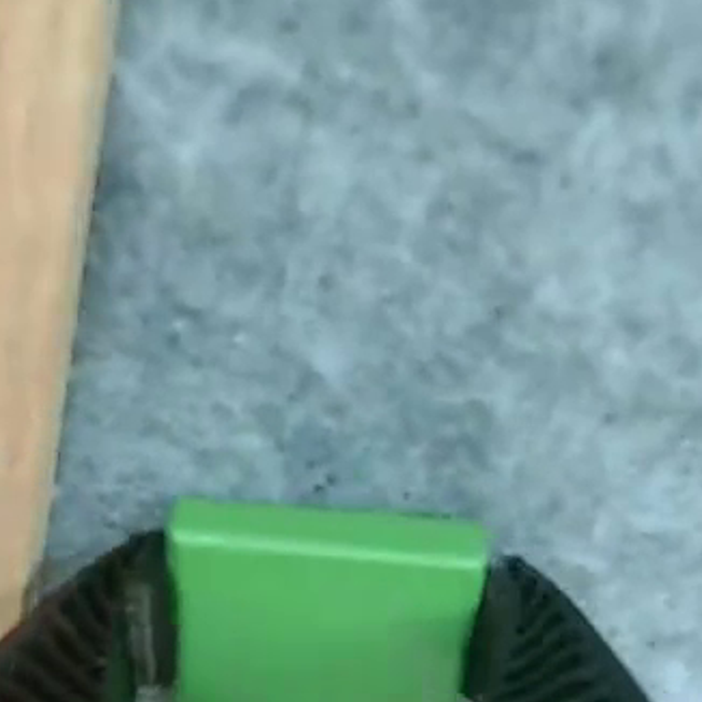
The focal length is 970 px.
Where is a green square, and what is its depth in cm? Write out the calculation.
Pixel: (324, 619)
Edges: (179, 626), (464, 652)
Apparent span = sqrt((464 - 179)^2 + (652 - 626)^2) = 286 px
Real span ≈ 3.2 cm
Depth = focal length * real span / apparent span = 970 * 3.2 / 286 = 10.9 cm
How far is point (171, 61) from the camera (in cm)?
9.2
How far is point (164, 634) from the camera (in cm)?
10.7
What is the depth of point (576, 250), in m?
0.100
